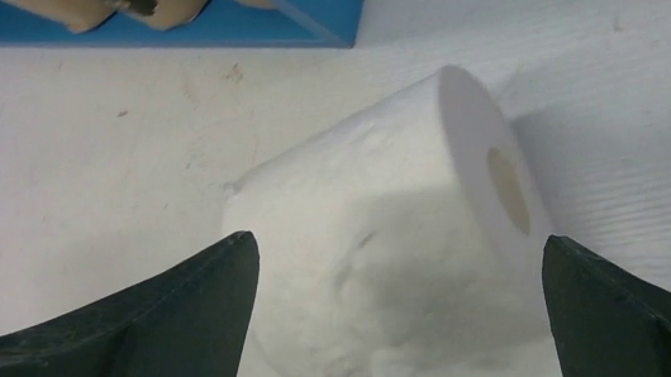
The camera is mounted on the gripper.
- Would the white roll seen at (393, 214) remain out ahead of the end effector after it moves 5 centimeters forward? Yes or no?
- no
